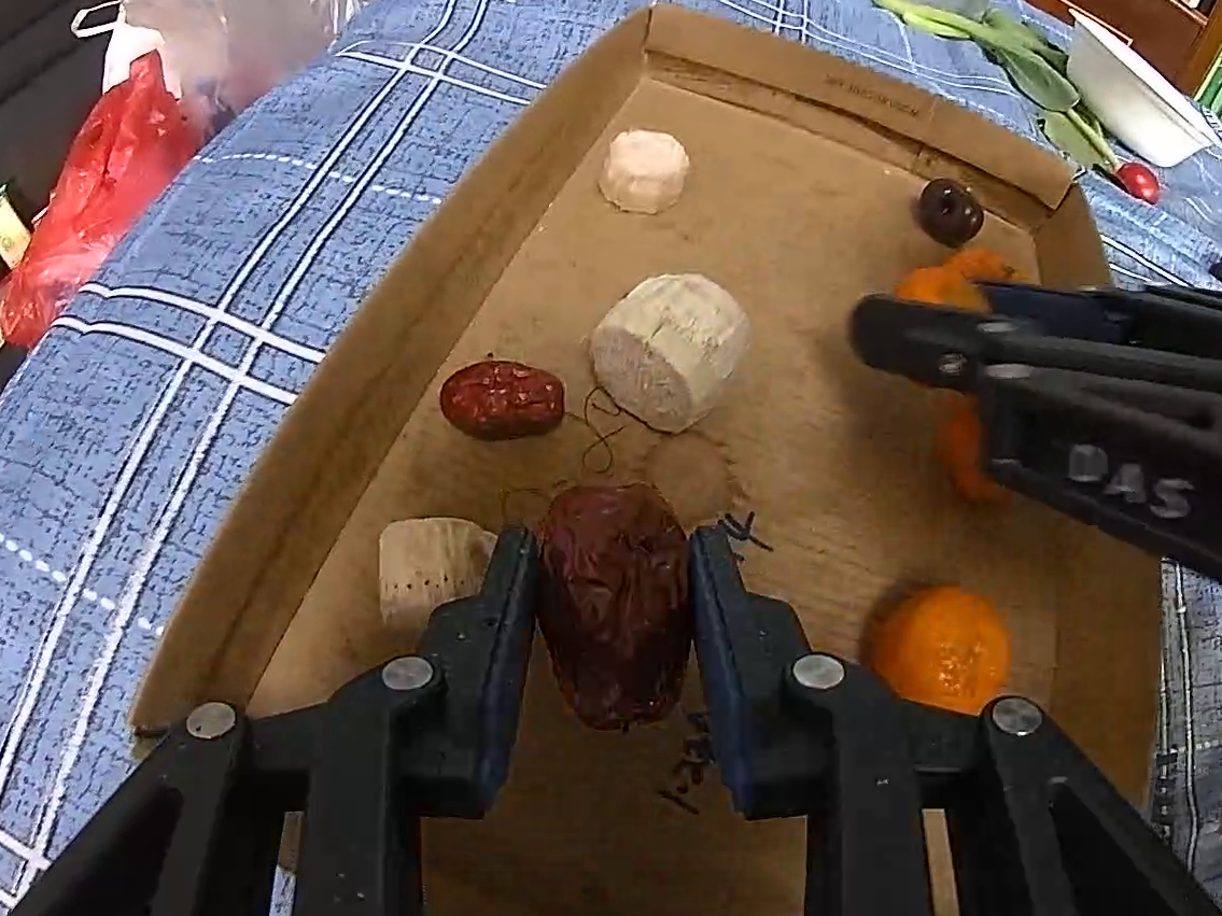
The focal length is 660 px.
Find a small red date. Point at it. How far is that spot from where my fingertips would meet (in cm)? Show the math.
Where the fingertips would meet: at (611, 543), depth ~ 13.1 cm
Small red date: at (501, 398), depth ~ 15.5 cm
Ahead = object depth - fingertip depth = 15.5 - 13.1 = 2.4 cm
Right of the fingertips ~ -2.6 cm
Down from the fingertips ~ -2.8 cm
Distance = sqrt(ahead**2 + right**2 + down**2) = sqrt(2.4**2 + (-2.6)**2 + (-2.8)**2) = 4.5 cm
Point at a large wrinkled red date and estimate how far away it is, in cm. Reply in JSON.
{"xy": [616, 604], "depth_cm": 10.1}
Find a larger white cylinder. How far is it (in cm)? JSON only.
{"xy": [671, 351], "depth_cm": 14.8}
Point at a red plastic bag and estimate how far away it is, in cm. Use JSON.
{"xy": [100, 184], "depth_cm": 42.2}
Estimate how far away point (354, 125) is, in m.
0.222
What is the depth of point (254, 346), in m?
0.166
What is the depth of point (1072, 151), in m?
0.311
